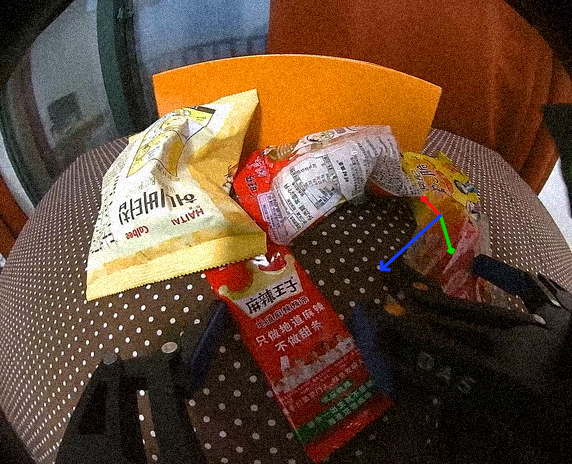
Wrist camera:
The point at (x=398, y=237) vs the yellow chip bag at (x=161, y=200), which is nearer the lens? It's the yellow chip bag at (x=161, y=200).
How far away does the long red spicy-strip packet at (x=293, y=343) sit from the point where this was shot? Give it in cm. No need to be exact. I'd estimate 10 centimeters.
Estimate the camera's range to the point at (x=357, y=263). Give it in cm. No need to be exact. That's 13 centimeters.
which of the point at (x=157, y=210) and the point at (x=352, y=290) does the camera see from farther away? The point at (x=352, y=290), by depth.
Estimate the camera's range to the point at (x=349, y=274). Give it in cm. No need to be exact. 13 centimeters from the camera.
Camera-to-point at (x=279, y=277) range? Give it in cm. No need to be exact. Approximately 12 centimeters.
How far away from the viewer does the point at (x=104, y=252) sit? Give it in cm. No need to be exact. Depth: 10 centimeters.
